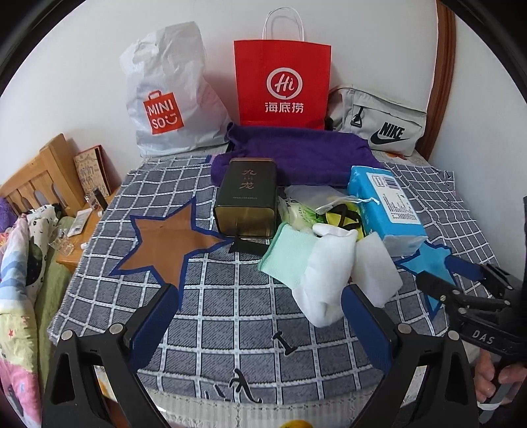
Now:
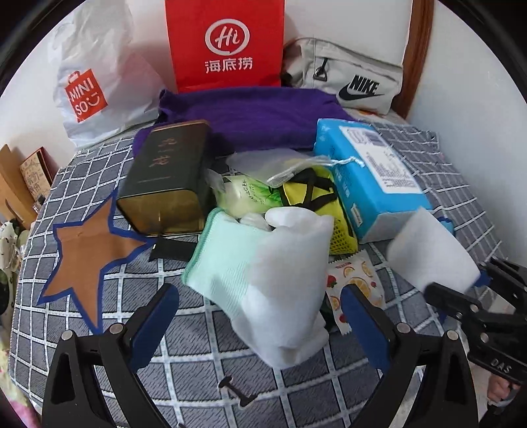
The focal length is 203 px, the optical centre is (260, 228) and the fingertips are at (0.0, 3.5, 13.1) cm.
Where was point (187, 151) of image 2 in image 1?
[265, 181]
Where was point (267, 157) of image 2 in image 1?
[314, 192]
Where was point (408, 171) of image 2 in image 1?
[415, 208]
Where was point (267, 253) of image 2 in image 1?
[318, 250]
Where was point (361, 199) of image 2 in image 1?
[375, 226]
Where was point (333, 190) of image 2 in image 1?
[359, 220]
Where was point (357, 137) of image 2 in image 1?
[378, 181]
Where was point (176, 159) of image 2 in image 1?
[258, 186]
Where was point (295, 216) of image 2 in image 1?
[335, 230]
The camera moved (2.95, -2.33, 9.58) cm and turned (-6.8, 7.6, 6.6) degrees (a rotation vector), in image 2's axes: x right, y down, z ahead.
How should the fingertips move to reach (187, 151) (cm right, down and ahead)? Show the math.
Same point in image 1: (265, 181)
Lens distortion: too large to triangulate
Depth by eye ~ 16.9 cm
Right of the camera ~ -6.8 cm
Down from the camera ~ -7.2 cm
From the fingertips = (right, down, depth) - fingertips = (-6.8, -7.2, 16.9) - (0.0, 3.5, 13.1) = (-6.8, -10.7, 3.8) cm
Is that point where the fingertips would close? no
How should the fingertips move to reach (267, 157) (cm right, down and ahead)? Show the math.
Same point in image 1: (314, 192)
Lens distortion: too large to triangulate
Depth by eye ~ 24.1 cm
Right of the camera ~ 0.9 cm
Down from the camera ~ -8.8 cm
From the fingertips = (right, down, depth) - fingertips = (0.9, -8.8, 24.1) - (0.0, 3.5, 13.1) = (0.9, -12.3, 11.0) cm
Is that point where the fingertips would close? no
